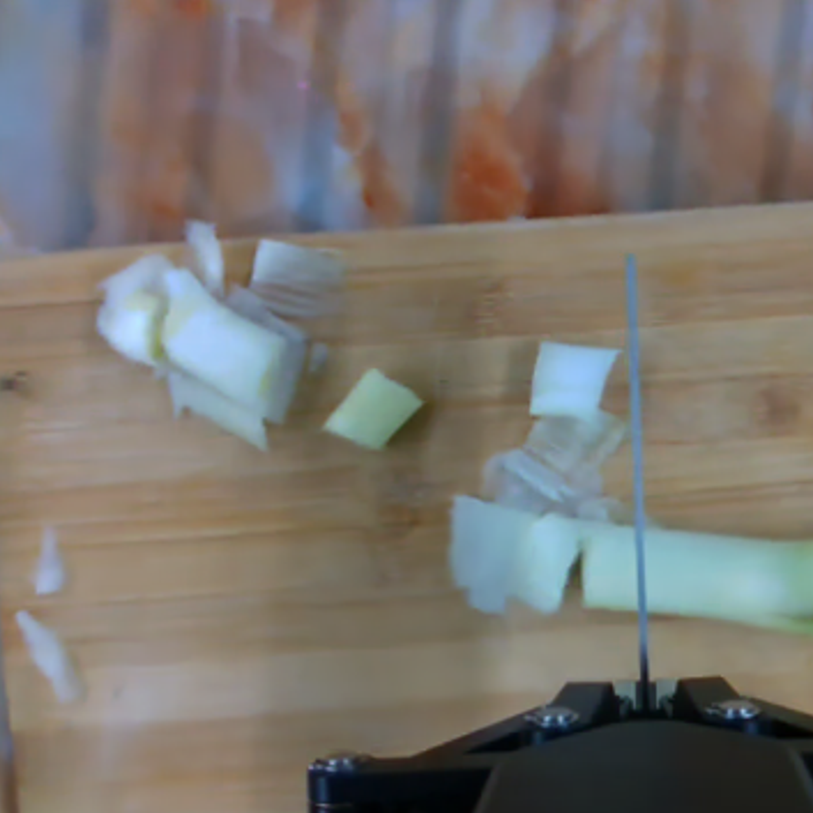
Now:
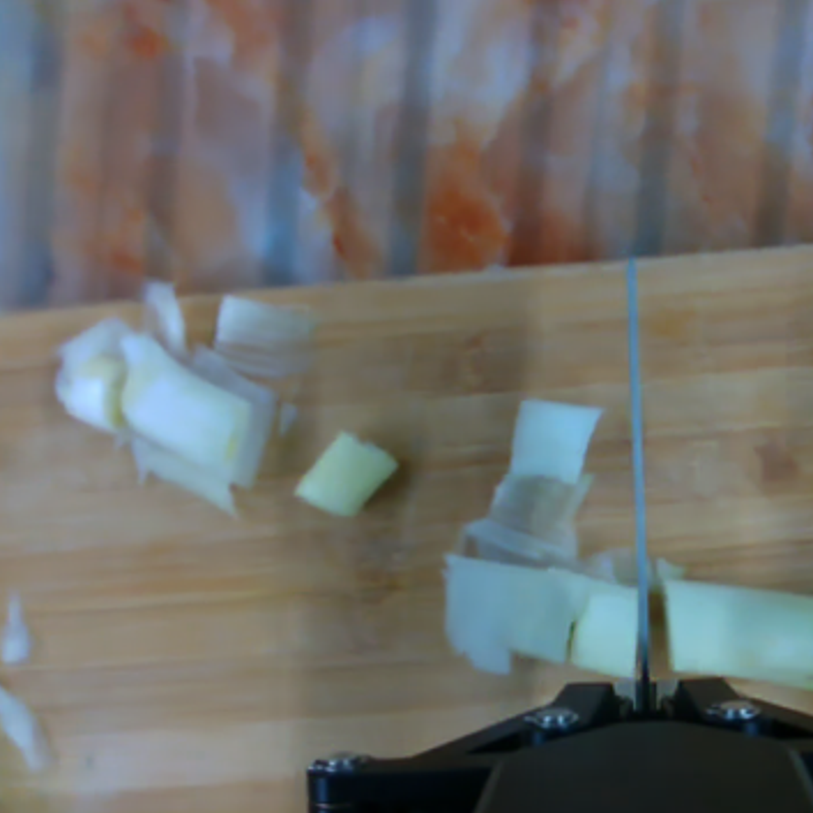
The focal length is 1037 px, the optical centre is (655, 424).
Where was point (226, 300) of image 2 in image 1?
[263, 243]
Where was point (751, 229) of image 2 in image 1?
[757, 189]
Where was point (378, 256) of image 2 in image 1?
[405, 209]
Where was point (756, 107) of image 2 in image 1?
[763, 77]
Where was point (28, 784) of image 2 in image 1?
[51, 711]
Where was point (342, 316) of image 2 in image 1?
[371, 261]
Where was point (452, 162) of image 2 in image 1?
[477, 123]
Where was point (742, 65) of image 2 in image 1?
[750, 39]
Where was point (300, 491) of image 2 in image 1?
[329, 426]
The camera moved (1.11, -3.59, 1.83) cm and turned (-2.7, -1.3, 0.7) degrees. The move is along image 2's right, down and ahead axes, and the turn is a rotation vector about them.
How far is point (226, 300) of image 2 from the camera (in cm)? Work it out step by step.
Match in image 1: (263, 243)
Lens distortion: small
Corrected for the turn = (263, 243) rotated by (2.7, 1.3, -0.7) degrees = (284, 199)
Disparity in y = 199 - 300 = -101 px
Pixels from centre = 199 - 424 = -225 px
Depth = (focal length * move down - pixels from centre * move ahead) / disparity = (1037 * (-3.59) - (-225) * 1.83) / (-101) = (-3722.83 - (-411.75)) / (-101) = -3311.08 / (-101) = 32.8 cm
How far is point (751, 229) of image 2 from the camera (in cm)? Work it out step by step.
Match in image 1: (757, 189)
Lens distortion: small
Corrected for the turn = (757, 189) rotated by (2.7, 1.3, -0.7) degrees = (779, 135)
Disparity in y = 135 - 229 = -94 px
Pixels from centre = 135 - 424 = -289 px
Depth = (focal length * move down - pixels from centre * move ahead) / disparity = (1037 * (-3.59) - (-289) * 1.83) / (-94) = (-3722.83 - (-528.87)) / (-94) = -3193.96 / (-94) = 34.0 cm
